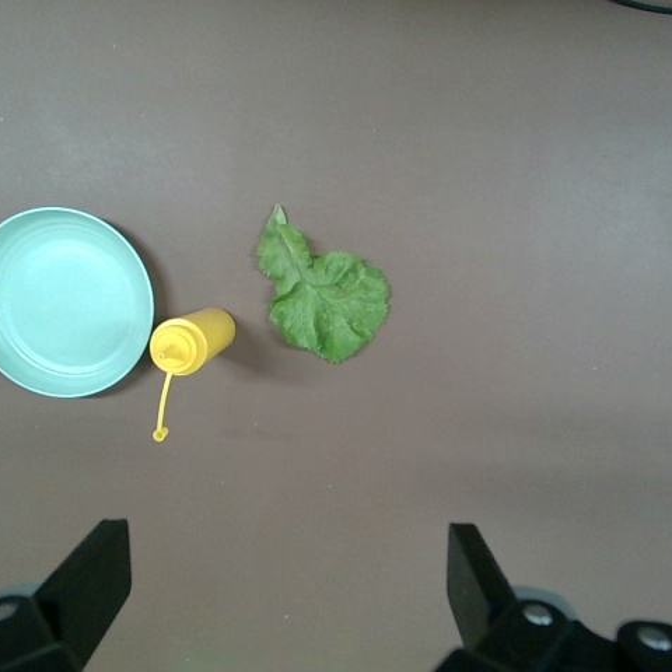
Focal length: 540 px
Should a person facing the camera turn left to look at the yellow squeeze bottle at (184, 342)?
no
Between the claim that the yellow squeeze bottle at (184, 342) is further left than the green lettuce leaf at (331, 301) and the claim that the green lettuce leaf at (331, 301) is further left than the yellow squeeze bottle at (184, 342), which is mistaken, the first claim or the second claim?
the second claim
